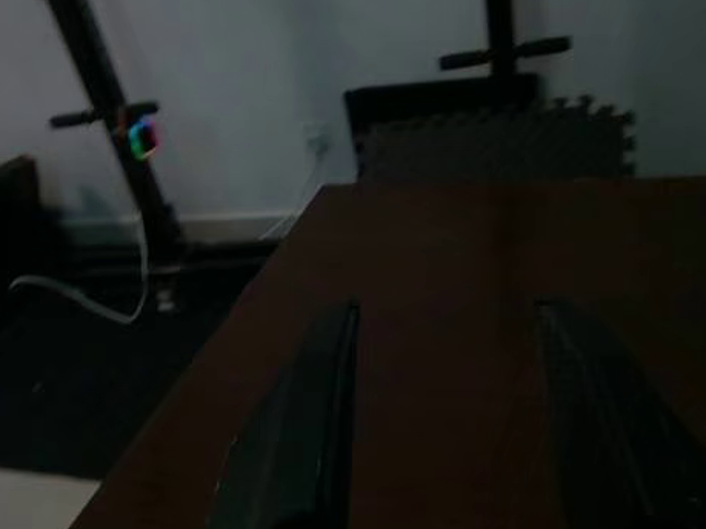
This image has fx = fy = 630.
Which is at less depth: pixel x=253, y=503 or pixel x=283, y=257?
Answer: Pixel x=253, y=503
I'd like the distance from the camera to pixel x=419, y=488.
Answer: 24.4 centimetres
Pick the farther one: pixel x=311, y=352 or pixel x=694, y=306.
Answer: Pixel x=694, y=306
